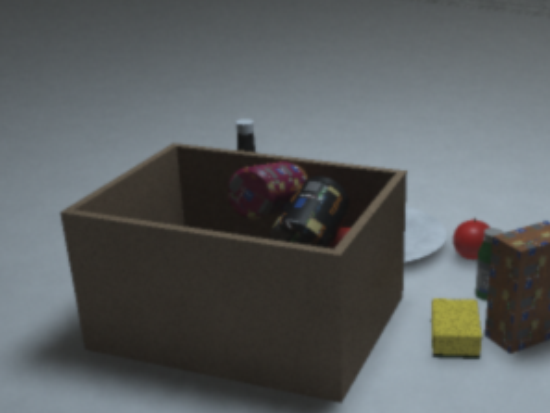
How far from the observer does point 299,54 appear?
9.537ft

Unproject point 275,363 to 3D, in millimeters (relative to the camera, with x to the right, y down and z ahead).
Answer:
(0, 210, 1083)

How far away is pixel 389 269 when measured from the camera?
47.58 inches

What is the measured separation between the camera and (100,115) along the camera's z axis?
7.545ft

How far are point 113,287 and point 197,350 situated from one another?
0.472 feet

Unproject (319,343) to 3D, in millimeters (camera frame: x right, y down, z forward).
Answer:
(57, 176, 1040)

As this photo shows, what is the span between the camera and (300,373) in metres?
1.072

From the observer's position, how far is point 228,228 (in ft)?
4.551

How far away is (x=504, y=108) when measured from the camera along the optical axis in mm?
2254

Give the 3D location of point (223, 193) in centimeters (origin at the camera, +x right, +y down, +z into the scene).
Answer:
(-8.4, -2.0, 136.4)

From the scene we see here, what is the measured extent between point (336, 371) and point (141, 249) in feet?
0.995

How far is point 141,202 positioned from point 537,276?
1.996 ft

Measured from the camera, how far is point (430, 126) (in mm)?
2123

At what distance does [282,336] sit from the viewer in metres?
1.060

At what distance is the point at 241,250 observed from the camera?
1.034 m
